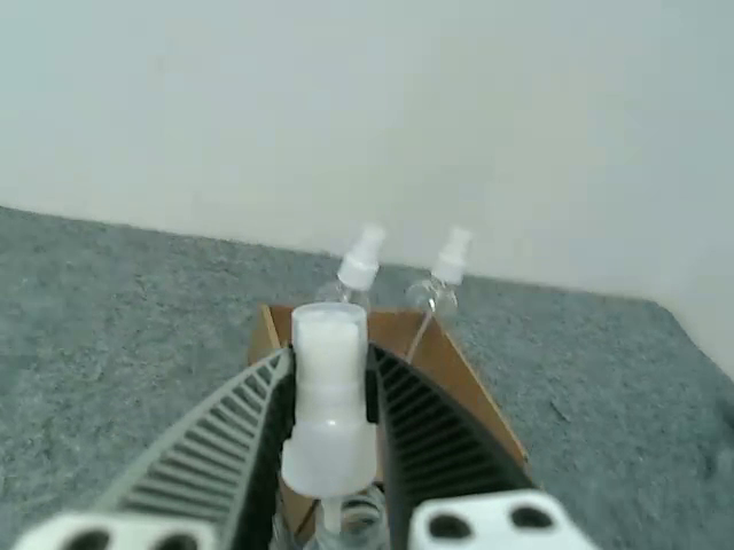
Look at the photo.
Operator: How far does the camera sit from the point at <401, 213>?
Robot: Roughly 573 millimetres
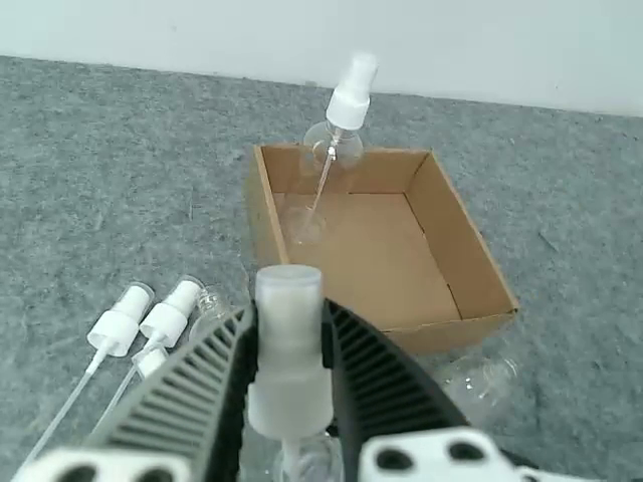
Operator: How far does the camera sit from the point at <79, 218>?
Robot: Roughly 311 millimetres
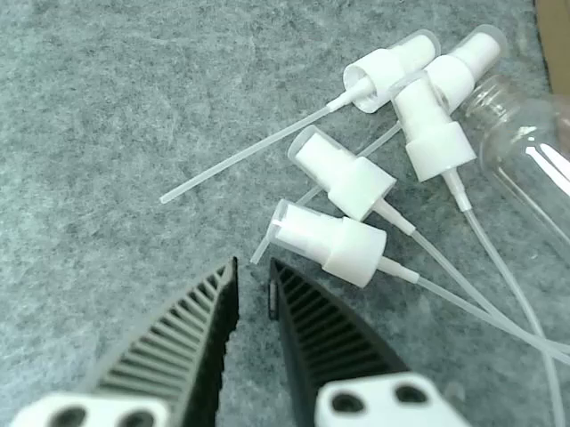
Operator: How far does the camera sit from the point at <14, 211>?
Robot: Roughly 168 millimetres
